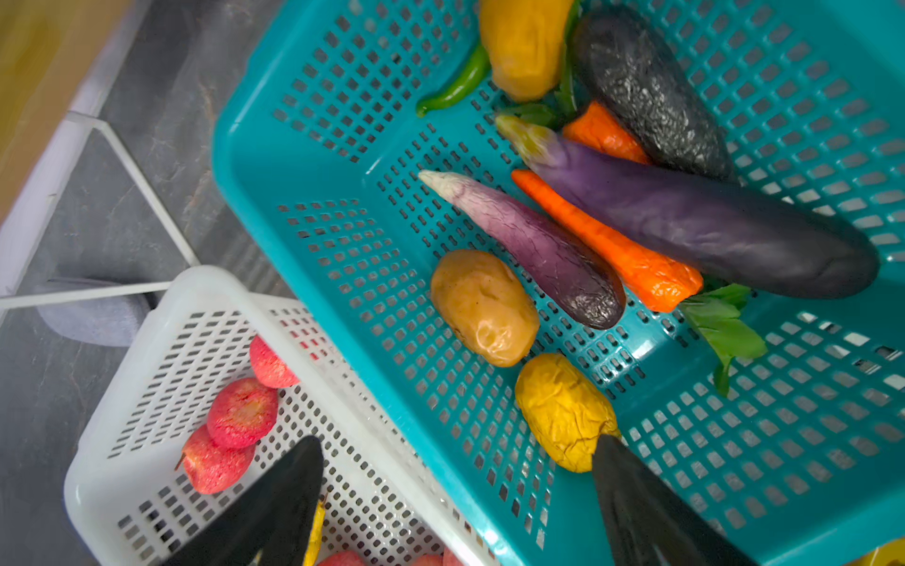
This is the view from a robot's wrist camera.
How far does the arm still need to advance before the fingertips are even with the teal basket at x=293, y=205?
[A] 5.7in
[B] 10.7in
A

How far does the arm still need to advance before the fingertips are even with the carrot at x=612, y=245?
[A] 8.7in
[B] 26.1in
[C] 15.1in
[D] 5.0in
D

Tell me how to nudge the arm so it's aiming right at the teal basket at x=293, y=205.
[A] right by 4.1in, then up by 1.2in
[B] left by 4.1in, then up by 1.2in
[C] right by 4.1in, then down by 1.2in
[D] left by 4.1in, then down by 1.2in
B

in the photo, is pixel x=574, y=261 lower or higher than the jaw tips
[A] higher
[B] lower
A

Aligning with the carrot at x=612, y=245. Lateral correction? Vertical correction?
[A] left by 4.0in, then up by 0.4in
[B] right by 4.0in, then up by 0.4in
B

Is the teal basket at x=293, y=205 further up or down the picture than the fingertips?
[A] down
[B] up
B

